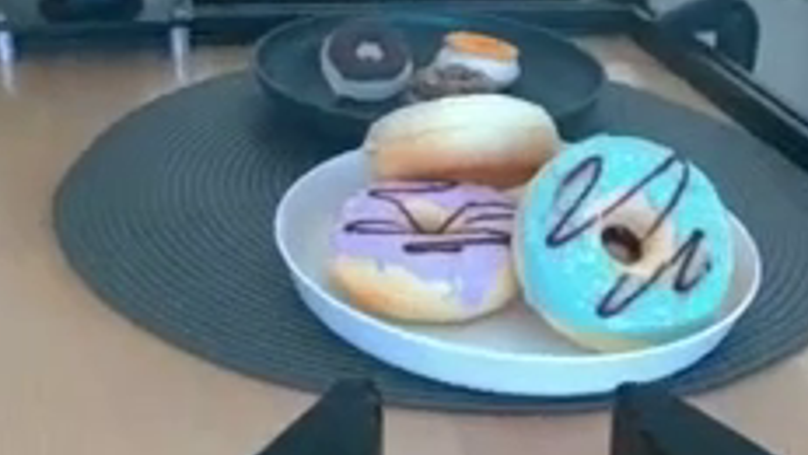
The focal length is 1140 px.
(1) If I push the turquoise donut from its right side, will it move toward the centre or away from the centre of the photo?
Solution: Toward the centre.
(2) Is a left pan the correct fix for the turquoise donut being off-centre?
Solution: No.
